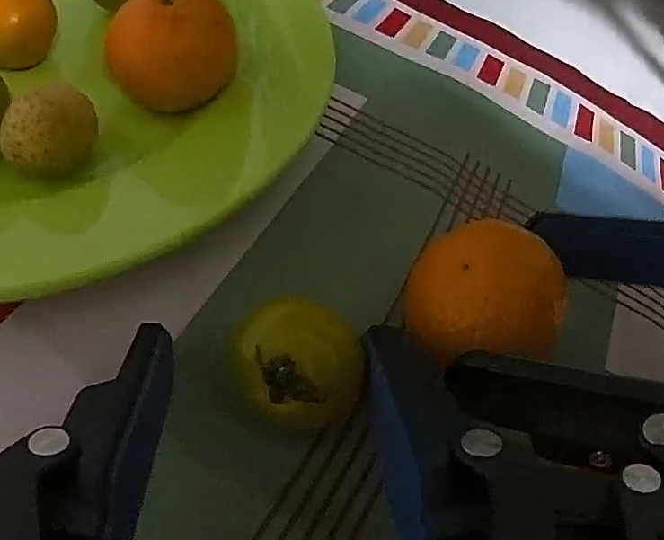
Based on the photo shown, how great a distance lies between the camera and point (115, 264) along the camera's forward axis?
11.7 cm

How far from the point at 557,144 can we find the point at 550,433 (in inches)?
5.92

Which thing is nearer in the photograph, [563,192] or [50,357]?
[50,357]

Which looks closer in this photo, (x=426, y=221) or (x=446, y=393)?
(x=446, y=393)

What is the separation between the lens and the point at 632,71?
0.28 meters

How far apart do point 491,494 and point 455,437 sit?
14mm

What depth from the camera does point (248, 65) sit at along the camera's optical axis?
0.572 ft

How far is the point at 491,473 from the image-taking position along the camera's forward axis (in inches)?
2.96

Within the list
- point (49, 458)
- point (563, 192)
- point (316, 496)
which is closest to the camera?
point (49, 458)

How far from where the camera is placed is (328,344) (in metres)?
0.11

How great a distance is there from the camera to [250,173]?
14.2 cm

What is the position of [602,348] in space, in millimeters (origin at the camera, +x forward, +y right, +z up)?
(161, 87, -27)

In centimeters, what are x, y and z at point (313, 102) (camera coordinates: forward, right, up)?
(16.1, -0.5, 5.0)

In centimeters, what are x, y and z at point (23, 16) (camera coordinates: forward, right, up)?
(14.4, -9.9, 8.0)

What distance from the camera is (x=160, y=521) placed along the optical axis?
10.7cm

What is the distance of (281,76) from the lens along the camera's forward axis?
171 mm

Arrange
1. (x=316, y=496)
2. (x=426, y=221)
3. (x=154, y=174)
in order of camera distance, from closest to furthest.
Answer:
(x=316, y=496)
(x=154, y=174)
(x=426, y=221)

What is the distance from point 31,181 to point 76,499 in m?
0.10

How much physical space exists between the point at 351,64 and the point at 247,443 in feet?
0.50

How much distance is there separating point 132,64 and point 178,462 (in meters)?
0.11

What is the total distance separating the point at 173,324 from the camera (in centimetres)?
13.3

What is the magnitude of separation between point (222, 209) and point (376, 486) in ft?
0.25
